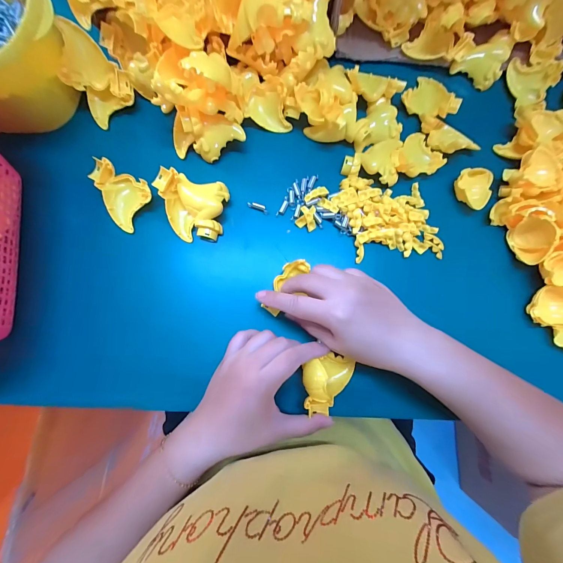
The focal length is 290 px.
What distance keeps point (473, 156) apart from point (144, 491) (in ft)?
1.734

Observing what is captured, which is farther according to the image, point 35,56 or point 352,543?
point 35,56

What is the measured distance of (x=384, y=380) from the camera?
31.0 cm

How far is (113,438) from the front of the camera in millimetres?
544

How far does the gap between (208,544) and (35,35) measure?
446 mm

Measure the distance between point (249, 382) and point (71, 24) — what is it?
404 millimetres

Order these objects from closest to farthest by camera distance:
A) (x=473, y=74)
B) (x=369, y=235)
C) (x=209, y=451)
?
(x=209, y=451) < (x=369, y=235) < (x=473, y=74)

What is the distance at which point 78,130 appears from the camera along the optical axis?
341 millimetres

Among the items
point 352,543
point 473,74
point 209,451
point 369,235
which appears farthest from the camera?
point 473,74

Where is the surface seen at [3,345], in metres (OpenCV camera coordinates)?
(-0.279, 0.064, 0.287)

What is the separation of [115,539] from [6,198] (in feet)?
1.137

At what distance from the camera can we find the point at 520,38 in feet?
1.129

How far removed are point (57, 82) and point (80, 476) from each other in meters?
0.556

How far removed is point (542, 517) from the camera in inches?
9.18

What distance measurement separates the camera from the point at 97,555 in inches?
10.04

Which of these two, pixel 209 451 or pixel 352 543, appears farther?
pixel 209 451

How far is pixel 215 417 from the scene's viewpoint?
26.7 centimetres

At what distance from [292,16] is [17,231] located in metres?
0.366

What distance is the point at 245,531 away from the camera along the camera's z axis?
0.657ft

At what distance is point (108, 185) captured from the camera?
0.323 m

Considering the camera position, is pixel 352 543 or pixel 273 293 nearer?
pixel 352 543

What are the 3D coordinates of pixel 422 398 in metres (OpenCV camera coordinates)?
(0.147, 0.122, 0.298)

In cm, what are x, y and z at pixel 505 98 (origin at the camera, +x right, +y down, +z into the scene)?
(29.3, -24.1, 37.4)
